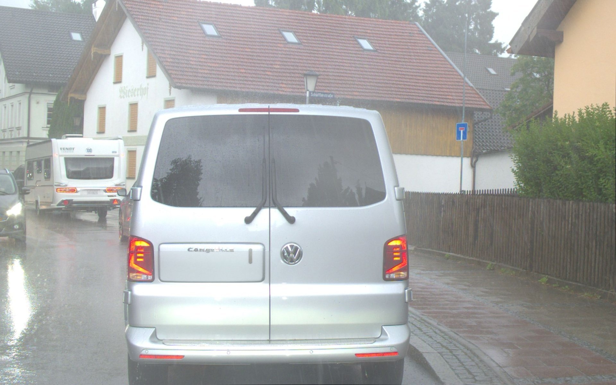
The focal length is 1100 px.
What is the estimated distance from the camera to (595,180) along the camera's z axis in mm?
13540

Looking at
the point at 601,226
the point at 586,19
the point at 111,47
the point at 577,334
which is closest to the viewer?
the point at 577,334

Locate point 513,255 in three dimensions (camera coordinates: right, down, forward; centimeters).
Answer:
(301, 96, 1592)

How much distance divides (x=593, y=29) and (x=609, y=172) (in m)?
7.38

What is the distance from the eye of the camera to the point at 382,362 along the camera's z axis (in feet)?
21.6

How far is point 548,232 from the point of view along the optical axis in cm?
1465

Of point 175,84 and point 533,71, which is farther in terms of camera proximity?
point 175,84

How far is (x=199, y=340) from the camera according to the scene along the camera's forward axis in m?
6.50

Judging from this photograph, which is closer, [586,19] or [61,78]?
[586,19]

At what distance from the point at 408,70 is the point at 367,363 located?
44043 mm

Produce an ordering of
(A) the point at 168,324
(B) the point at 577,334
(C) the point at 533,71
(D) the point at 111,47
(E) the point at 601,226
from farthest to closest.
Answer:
(D) the point at 111,47 > (C) the point at 533,71 > (E) the point at 601,226 > (B) the point at 577,334 > (A) the point at 168,324

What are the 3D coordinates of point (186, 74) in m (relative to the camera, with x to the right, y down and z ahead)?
(-4.76, -4.50, 43.78)

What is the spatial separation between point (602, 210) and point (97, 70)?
4256cm

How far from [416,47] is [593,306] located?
1627 inches

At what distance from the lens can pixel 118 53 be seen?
51.6 metres

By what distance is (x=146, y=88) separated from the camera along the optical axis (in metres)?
48.9

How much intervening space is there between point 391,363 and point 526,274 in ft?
29.3

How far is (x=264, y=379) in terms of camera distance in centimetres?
655

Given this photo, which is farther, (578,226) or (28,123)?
(28,123)

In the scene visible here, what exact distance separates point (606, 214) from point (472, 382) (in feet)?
22.5

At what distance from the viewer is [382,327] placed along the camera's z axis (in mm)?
6568

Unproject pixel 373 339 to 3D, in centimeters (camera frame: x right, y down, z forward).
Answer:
(41, 91, 667)

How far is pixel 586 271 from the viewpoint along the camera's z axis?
43.6 feet
